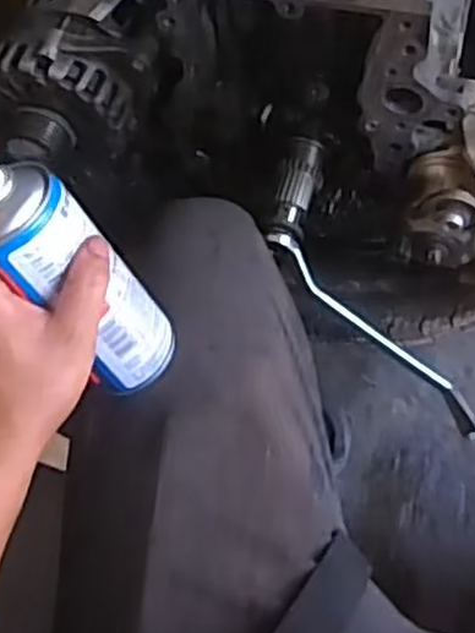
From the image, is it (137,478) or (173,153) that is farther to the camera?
(173,153)

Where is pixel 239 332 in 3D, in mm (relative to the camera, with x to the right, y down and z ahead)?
(2, 9, 584)

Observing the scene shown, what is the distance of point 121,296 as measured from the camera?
1.659ft

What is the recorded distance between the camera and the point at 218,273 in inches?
23.66

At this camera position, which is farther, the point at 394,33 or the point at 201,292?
the point at 201,292

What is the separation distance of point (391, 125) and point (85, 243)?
0.275 meters

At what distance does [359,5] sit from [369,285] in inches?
11.09

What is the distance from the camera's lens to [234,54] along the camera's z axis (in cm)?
61.4

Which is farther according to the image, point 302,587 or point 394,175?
point 394,175

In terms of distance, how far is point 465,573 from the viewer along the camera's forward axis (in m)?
0.808

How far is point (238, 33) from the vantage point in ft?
1.943

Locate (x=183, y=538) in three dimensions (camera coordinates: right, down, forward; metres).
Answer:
(-0.031, 0.126, 0.509)

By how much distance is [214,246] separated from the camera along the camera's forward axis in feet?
2.012

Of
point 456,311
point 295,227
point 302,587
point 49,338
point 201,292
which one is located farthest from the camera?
point 456,311

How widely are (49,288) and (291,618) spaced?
0.227 meters

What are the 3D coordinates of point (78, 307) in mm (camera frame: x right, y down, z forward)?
(-84, -7, 446)

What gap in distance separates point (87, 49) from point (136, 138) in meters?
0.123

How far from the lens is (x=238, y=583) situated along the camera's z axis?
505 mm

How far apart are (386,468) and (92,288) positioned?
1.552 ft

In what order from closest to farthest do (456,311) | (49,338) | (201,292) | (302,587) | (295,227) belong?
(49,338) < (302,587) < (201,292) < (295,227) < (456,311)

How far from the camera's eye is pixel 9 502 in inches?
18.02

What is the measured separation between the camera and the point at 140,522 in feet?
1.683

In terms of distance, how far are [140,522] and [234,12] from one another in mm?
351
